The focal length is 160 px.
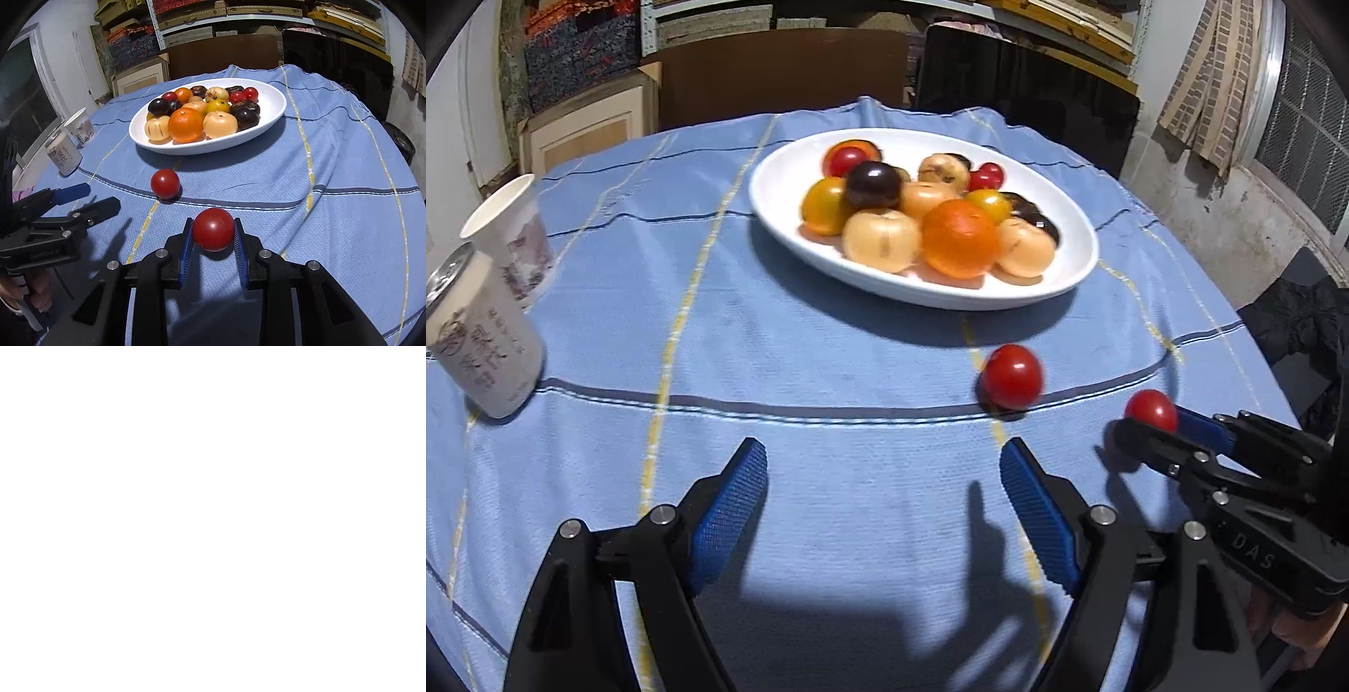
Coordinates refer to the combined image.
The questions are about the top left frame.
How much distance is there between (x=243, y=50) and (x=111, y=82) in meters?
1.247

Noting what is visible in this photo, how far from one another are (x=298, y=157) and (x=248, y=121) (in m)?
0.076

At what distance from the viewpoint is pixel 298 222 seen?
0.110 m

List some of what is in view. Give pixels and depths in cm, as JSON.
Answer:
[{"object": "white plate", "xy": [274, 105], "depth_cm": 22.6}, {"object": "red tomato", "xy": [213, 229], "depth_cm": 10.3}]

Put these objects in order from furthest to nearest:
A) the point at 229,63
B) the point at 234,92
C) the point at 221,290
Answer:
the point at 229,63, the point at 234,92, the point at 221,290

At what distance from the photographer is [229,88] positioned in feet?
0.896

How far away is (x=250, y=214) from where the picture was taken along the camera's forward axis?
0.142 metres

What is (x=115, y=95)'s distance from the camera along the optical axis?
1217 mm

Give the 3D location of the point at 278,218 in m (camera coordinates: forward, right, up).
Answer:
(0.134, 0.056, -0.032)

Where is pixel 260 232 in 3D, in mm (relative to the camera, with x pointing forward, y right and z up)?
(130, 39, -43)

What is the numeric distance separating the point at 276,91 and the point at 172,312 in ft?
1.061

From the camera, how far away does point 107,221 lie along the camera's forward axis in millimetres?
161

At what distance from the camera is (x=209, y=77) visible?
0.448 meters

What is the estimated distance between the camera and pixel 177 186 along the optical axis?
159mm

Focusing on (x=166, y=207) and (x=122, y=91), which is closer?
(x=166, y=207)

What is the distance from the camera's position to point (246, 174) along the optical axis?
6.80 inches

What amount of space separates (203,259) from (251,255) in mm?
59

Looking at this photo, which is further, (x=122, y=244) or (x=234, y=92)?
(x=234, y=92)
